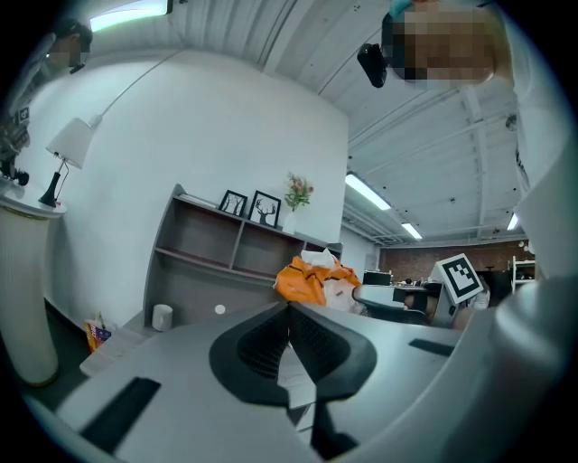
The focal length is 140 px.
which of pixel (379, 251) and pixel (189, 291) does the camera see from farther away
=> pixel (379, 251)
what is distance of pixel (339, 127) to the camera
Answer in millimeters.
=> 1176 mm
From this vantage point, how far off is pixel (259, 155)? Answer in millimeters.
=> 776 mm
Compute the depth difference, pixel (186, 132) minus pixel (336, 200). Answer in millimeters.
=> -391 mm
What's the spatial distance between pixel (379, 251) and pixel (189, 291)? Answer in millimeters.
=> 5636 mm
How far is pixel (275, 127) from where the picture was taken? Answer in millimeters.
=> 855 mm
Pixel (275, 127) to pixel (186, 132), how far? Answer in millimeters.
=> 607 mm
